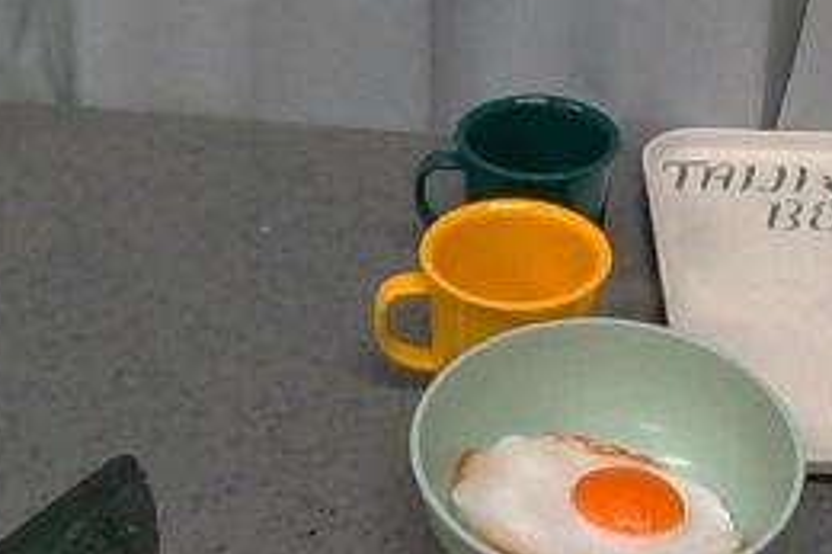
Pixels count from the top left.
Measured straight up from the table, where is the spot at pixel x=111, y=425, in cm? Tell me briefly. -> The spot at pixel x=111, y=425 is 0.0 centimeters above the table.
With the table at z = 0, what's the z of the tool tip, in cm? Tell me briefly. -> The fingertips are 27.6 centimeters off the table.
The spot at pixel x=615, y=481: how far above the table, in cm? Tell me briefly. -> Measured up from the table, the spot at pixel x=615, y=481 is at 2.8 centimeters.
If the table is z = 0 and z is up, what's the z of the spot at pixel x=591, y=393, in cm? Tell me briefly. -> Relative to the table, the height of the spot at pixel x=591, y=393 is 3.6 centimeters.
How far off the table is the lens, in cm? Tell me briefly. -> The lens's height over the table is 34.7 centimeters.
